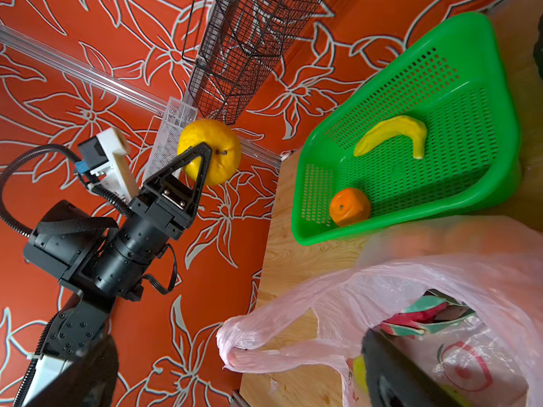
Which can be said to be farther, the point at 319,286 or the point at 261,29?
the point at 261,29

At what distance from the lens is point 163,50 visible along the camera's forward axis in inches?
24.47

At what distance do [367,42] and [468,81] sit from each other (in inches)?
8.21

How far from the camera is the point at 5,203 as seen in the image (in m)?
0.57

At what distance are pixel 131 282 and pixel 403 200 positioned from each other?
0.43 m

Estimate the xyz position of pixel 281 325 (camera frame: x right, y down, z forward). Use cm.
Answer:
(0.7, 9.5, 21.7)

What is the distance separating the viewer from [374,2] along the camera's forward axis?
47.8cm

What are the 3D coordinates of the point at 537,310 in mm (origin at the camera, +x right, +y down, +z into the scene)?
(187, 71, 208)

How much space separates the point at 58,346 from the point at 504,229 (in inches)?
19.08

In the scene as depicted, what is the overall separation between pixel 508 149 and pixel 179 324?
76.9cm

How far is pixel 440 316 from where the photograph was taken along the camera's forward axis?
349 millimetres

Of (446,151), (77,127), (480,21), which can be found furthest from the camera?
(77,127)

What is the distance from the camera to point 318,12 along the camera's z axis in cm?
50.8

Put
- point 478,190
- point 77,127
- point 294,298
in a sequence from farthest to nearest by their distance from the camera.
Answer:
point 77,127
point 478,190
point 294,298

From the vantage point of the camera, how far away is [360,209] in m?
0.50

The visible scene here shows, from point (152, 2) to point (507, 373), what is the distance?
30.85 inches

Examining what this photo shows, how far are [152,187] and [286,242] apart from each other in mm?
542

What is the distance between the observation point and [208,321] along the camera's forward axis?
0.77 meters

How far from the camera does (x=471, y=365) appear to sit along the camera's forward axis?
32.4 cm

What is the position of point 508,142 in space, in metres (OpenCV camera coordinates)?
(0.222, -0.054, 0.272)

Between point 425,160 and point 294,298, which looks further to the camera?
point 425,160

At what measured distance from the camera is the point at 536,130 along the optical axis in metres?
0.34
